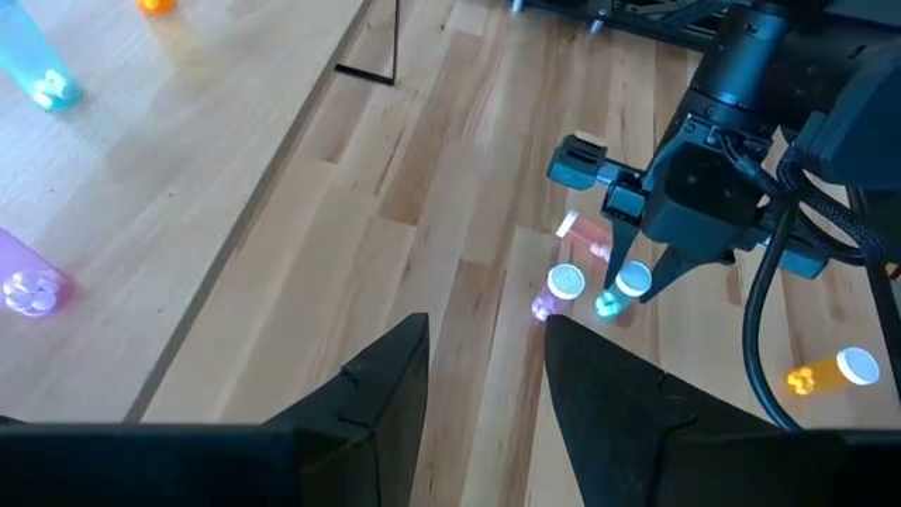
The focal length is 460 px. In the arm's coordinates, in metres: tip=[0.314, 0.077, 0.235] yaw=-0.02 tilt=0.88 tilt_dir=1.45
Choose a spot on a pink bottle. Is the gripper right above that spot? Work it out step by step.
Pink bottle: at (35, 283)
Where the gripper would land: (426, 460)
Gap right in the picture: about -0.173 m
Gap up in the picture: about 0.046 m
Picture right, in the arm's axes = (cos(yaw), sin(yaw)) = (cos(-0.02), sin(-0.02)) = (1.000, -0.020)
Picture up, in the arm's axes = (-sin(yaw), cos(yaw)) = (0.020, 1.000)
Move = gap right * picture right + gap up * picture up = -0.173 * (1.000, -0.020) + 0.046 * (0.020, 1.000) = (-0.172, 0.049) m
Target = tip + move = (0.314, 0.077) + (-0.172, 0.049) = (0.142, 0.126) m
Distance to move = sqrt((-0.172)^2 + 0.049^2) = 0.179 m
Lined up (within 0.02 m)? 0.179 >= 0.02, so no
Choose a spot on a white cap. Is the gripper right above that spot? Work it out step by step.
White cap: at (859, 365)
Where the gripper would land: (426, 460)
Gap right in the picture: about 0.319 m
Gap up in the picture: about 0.061 m
Picture right, in the arm's axes = (cos(yaw), sin(yaw)) = (cos(-0.02), sin(-0.02)) = (1.000, -0.020)
Picture up, in the arm's axes = (-sin(yaw), cos(yaw)) = (0.020, 1.000)
Move = gap right * picture right + gap up * picture up = 0.319 * (1.000, -0.020) + 0.061 * (0.020, 1.000) = (0.320, 0.055) m
Target = tip + move = (0.314, 0.077) + (0.320, 0.055) = (0.634, 0.132) m
Distance to move = sqrt(0.320^2 + 0.055^2) = 0.325 m
Lined up (within 0.02 m)? 0.325 >= 0.02, so no
